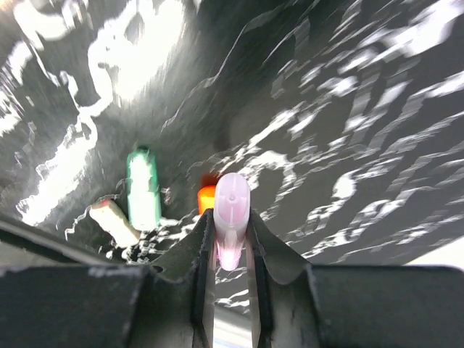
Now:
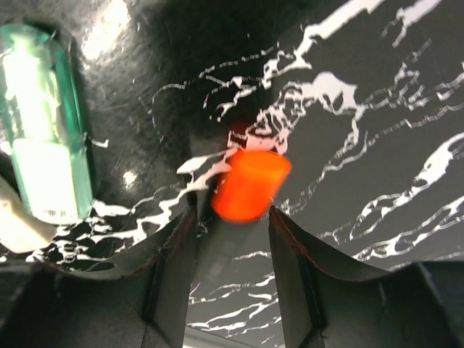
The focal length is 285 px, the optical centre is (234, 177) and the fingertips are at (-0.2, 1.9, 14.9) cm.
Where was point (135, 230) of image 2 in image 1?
[180, 233]
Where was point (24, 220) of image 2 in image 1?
[129, 228]
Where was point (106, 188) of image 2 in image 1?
[167, 211]
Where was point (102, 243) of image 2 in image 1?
[162, 242]
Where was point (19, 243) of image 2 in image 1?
[123, 241]
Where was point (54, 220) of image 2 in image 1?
[141, 228]
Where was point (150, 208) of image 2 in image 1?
[189, 220]
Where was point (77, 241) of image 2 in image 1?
[150, 241]
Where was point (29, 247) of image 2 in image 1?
[128, 243]
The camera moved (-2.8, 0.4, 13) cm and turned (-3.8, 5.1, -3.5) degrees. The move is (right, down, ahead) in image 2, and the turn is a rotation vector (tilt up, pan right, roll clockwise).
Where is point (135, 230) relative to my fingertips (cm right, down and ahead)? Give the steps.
Same point in image 1: (180, 233)
Lens distortion: small
Corrected for the turn = (180, 233) rotated by (3.8, -5.1, 3.5) degrees = (151, 210)
Parallax in y = 210 − 230 = -20 px
Pixels from centre = 210 − 177 = 33 px
Depth = (focal length × move down − pixels from centre × move ahead) ÷ parallax = (285 × 0.4 − 33 × 13) ÷ (-20) = (114 − 429) ÷ (-20) = -315 ÷ (-20) = 15.8 cm
Right of the camera = (x − centre x) × depth ÷ focal length = (135 − 234) × 15.8 ÷ 285 = -5.5 cm
Down from the camera = (y − centre y) × depth ÷ focal length = (230 − 177) × 15.8 ÷ 285 = 2.9 cm
Offset = (right, down, depth) − fingertips = (-5.5, 2.9, 15.8) − (-0.2, 1.9, 14.9) = (-5.3, 1.0, 0.9) cm
Is that point where the fingertips would close? no
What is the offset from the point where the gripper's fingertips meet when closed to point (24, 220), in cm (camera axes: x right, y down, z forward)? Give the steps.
Same point in image 1: (129, 228)
Lens distortion: small
Corrected for the turn = (129, 228) rotated by (3.8, -5.1, 3.5) degrees = (98, 203)
Parallax in x = 98 − 24 = 74 px
Pixels from centre = 98 − 234 = -136 px
Depth = (focal length × move right − pixels from centre × move ahead) ÷ parallax = (285 × (-2.8) − (-136) × 13) ÷ 74 = (-798 − (-1768)) ÷ 74 = 970 ÷ 74 = 13.1 cm
Right of the camera = (x − centre x) × depth ÷ focal length = (24 − 234) × 13.1 ÷ 285 = -9.7 cm
Down from the camera = (y − centre y) × depth ÷ focal length = (220 − 177) × 13.1 ÷ 285 = 2.0 cm
Offset = (right, down, depth) − fingertips = (-9.7, 2.0, 13.1) − (-0.2, 1.9, 14.9) = (-9.5, 0.1, -1.8) cm
Is that point where the fingertips would close? no
